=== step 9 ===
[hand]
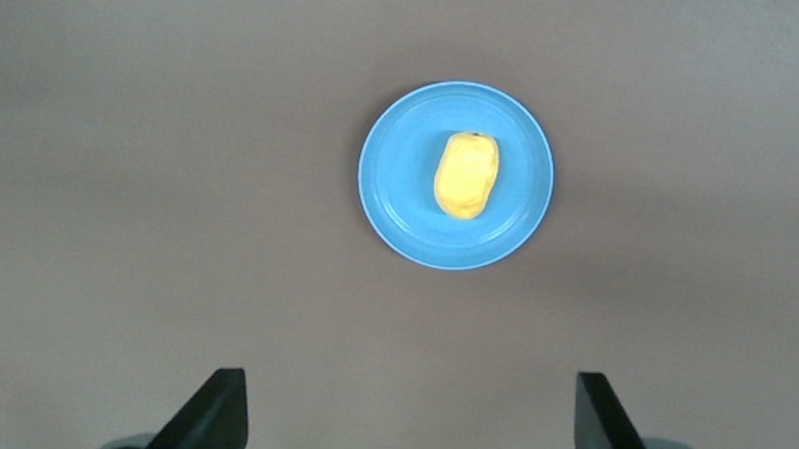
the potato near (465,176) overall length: 8.8 centimeters
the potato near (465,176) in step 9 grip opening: 5.7 centimeters
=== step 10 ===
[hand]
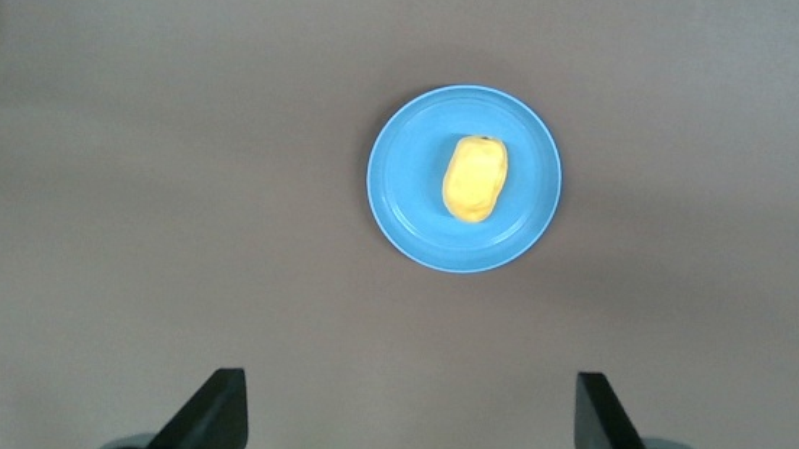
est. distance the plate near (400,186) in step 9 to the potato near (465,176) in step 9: 7.8 centimeters
